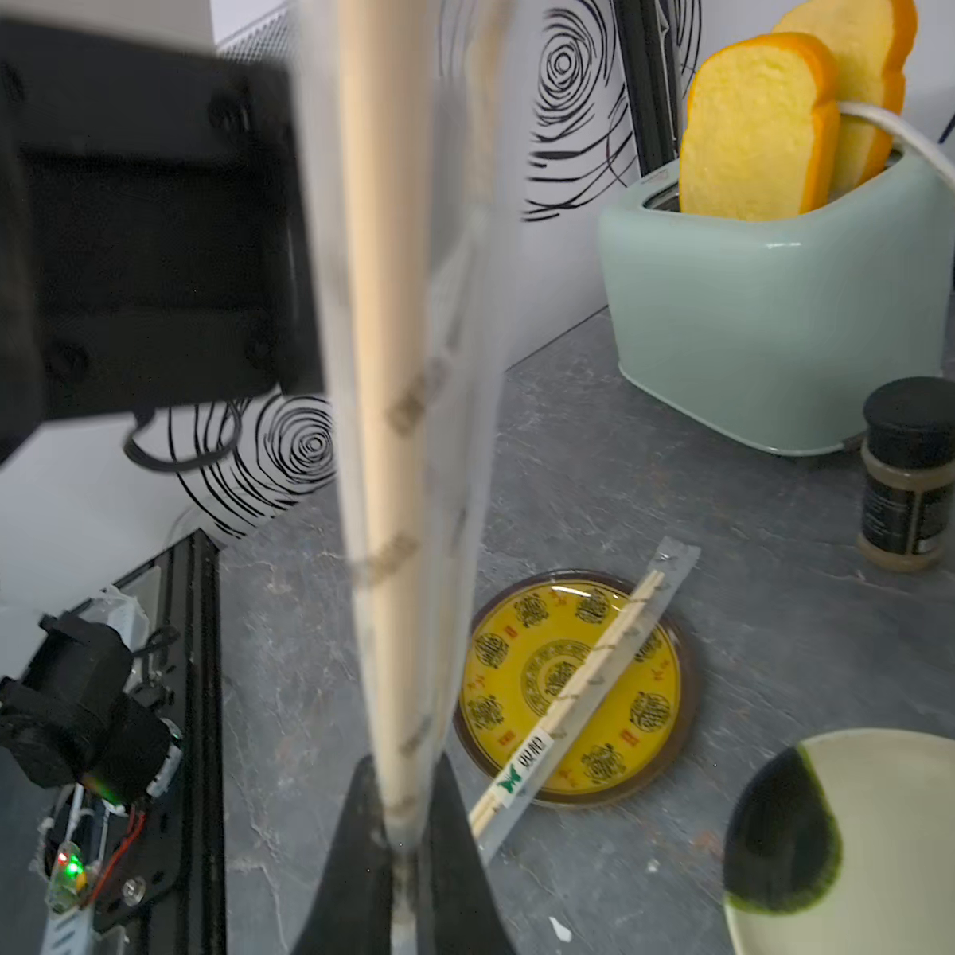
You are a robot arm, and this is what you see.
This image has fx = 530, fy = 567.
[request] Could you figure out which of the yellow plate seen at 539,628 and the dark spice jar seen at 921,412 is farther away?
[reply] The yellow plate.
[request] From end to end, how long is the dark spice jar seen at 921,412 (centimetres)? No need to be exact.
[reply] 11 centimetres.
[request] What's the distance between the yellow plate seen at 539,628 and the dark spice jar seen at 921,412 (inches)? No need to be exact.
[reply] 9 inches.
